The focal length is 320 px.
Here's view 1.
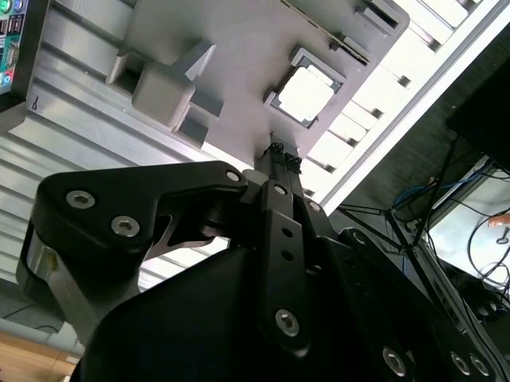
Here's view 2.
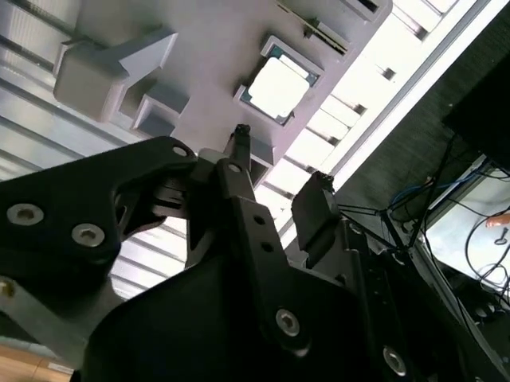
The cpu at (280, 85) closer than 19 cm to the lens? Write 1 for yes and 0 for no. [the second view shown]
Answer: 0
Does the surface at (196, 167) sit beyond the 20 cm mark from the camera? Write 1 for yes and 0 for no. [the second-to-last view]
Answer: 0
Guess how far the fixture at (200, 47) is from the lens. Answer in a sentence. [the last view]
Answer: Its depth is about 27.2 cm.
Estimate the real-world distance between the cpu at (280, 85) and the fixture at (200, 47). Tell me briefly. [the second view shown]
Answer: Estimated: 7.6 cm.
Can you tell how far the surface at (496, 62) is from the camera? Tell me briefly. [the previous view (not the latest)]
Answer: Close to 108.9 cm.
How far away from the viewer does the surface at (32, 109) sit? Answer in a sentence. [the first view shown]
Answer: It's 34.0 cm away.
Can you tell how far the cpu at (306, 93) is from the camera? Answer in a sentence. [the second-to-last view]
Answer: It's about 30.4 cm away.
